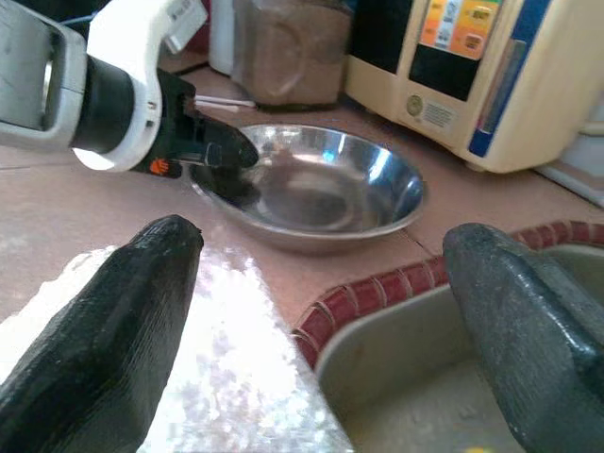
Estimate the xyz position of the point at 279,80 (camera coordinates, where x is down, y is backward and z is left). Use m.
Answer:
(-0.152, -0.414, 0.021)

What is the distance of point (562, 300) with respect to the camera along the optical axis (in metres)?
0.062

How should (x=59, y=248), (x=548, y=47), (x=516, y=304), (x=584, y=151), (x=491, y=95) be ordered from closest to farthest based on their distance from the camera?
(x=516, y=304) → (x=59, y=248) → (x=548, y=47) → (x=491, y=95) → (x=584, y=151)

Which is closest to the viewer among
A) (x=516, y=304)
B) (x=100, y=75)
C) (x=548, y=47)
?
(x=516, y=304)

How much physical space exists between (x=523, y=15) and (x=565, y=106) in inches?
3.20

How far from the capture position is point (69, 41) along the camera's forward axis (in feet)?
0.560

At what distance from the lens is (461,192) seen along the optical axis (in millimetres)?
330

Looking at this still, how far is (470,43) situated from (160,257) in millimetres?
325

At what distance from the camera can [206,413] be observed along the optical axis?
113 millimetres

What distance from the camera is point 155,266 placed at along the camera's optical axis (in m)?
0.071

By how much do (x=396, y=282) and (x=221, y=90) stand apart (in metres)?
0.373

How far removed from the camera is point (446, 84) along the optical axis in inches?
13.18

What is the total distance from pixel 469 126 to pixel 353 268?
184mm

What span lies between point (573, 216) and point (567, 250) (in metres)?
0.046

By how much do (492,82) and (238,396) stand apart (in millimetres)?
301

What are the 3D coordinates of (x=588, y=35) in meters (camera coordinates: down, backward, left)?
(-0.129, -0.263, -0.205)

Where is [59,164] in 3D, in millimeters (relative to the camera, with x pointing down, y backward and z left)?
(-44, -306, 196)

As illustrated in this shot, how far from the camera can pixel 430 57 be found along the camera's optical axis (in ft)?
1.129

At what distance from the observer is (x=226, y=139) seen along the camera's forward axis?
0.258 meters

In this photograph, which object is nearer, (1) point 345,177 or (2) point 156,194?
(2) point 156,194

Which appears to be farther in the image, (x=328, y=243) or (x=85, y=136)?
(x=328, y=243)

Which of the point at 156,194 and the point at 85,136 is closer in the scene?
the point at 85,136

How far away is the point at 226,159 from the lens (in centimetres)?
26.2
